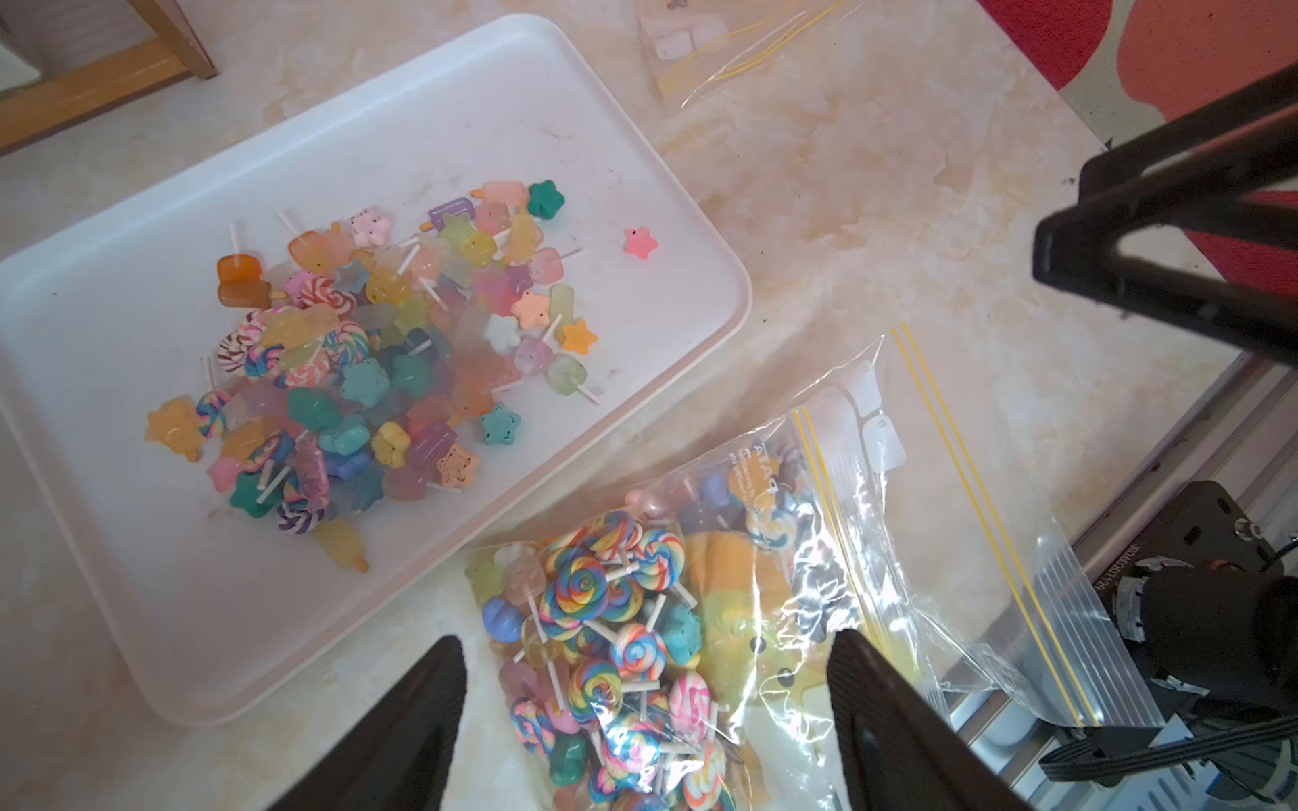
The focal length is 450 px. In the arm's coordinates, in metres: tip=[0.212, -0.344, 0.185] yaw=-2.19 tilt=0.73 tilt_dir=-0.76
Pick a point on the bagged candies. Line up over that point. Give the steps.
Bagged candies: at (604, 597)
Going straight down, the gripper lands at: (610, 582)
Offset right in the image ≈ -0.003 m
Offset up in the image ≈ -0.007 m
Image right, in the arm's axes = (cos(yaw), sin(yaw)) = (cos(-2.19), sin(-2.19)) = (-0.580, -0.814)
Image up, in the arm's axes = (-sin(yaw), cos(yaw)) = (0.814, -0.580)
Move = offset right · image right + offset up · image up = -0.003 · (-0.580, -0.814) + (-0.007) · (0.814, -0.580) = (-0.004, 0.007) m
Target = tip + move = (0.212, -0.344) + (-0.004, 0.007) = (0.208, -0.337) m
Length of the move = √((-0.004)² + 0.007²) = 0.008 m
Lined up before the move (within 0.02 m)? 0.008 < 0.02, so yes
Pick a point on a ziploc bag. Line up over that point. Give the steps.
Ziploc bag: at (772, 561)
Going straight down, the gripper lands at: (610, 582)
Offset right in the image ≈ 0.078 m
Offset up in the image ≈ 0.008 m
Image right, in the arm's axes = (cos(yaw), sin(yaw)) = (cos(-2.19), sin(-2.19)) = (-0.580, -0.814)
Image up, in the arm's axes = (-sin(yaw), cos(yaw)) = (0.814, -0.580)
Move = offset right · image right + offset up · image up = 0.078 · (-0.580, -0.814) + 0.008 · (0.814, -0.580) = (-0.039, -0.068) m
Target = tip + move = (0.212, -0.344) + (-0.039, -0.068) = (0.173, -0.412) m
Length of the move = √((-0.039)² + (-0.068)²) = 0.078 m
Lined up before the move (within 0.02 m)? 0.078 ≥ 0.02, so no
